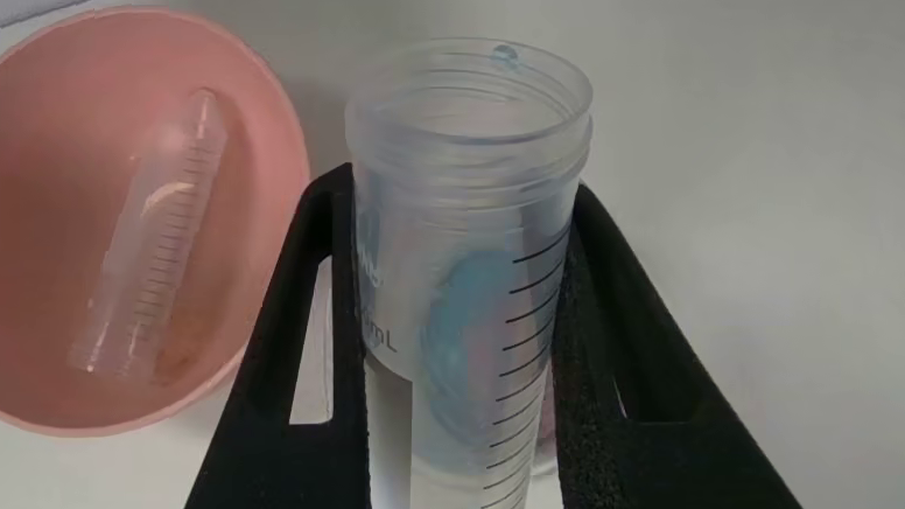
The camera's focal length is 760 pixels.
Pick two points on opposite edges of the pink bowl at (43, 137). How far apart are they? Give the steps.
Real span ~ 15.0 cm
Edges: (20, 425), (175, 12)
Span in pixels = sqrt((175 - 20)**2 + (425 - 12)**2) = 441 px
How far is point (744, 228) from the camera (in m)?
0.286
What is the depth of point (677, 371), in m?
0.084
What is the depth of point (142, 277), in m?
0.284
